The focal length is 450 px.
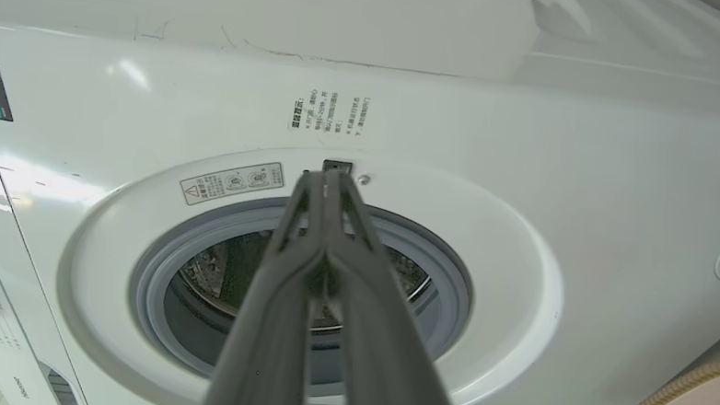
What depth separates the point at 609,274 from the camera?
42.4 cm

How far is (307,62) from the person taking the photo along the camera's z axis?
10.35 inches

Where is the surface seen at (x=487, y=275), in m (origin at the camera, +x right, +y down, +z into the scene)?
(0.120, 0.068, 0.450)

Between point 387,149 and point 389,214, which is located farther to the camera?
point 389,214

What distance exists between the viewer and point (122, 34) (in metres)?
0.243

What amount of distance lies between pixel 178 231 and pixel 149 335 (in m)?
0.173

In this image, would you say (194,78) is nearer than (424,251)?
Yes

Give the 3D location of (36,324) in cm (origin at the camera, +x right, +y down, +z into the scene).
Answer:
(-32.4, 12.4, 43.6)

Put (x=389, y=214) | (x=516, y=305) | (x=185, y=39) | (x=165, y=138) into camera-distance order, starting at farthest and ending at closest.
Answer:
(x=516, y=305), (x=389, y=214), (x=165, y=138), (x=185, y=39)

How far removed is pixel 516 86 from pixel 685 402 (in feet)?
1.194

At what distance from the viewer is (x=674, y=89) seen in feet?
1.083

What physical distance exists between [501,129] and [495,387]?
378 millimetres

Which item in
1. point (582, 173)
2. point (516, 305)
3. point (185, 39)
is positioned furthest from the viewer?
point (516, 305)

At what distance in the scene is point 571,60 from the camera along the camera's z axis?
33.6 cm

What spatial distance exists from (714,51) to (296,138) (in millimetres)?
407

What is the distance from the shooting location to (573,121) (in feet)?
1.003

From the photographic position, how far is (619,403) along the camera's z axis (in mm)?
626

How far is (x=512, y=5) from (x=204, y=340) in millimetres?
499

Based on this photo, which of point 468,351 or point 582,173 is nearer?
point 582,173

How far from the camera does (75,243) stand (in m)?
0.366

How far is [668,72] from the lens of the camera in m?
0.355

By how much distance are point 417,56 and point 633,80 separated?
0.530 feet

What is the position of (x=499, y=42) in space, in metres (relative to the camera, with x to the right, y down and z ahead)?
(0.104, -0.120, 0.338)
